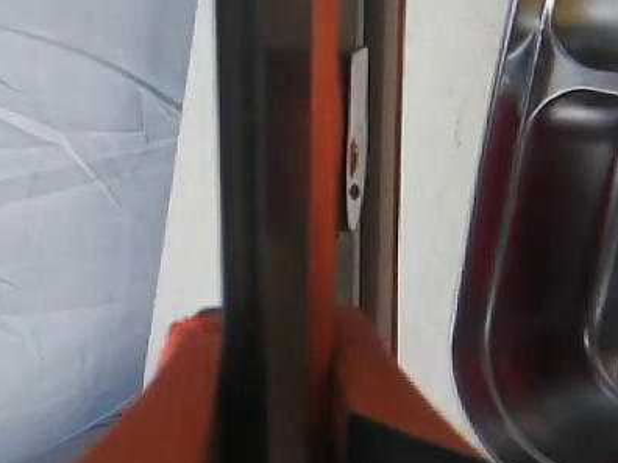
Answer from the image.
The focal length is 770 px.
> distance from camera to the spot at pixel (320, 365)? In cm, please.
~9.0 centimetres
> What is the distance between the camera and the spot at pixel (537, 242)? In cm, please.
~27.5 centimetres
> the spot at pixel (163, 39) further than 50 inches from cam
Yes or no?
No
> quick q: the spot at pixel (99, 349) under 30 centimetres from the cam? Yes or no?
No
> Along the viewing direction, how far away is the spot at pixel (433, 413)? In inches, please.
~3.5 inches
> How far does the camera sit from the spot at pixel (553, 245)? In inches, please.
~11.0 inches
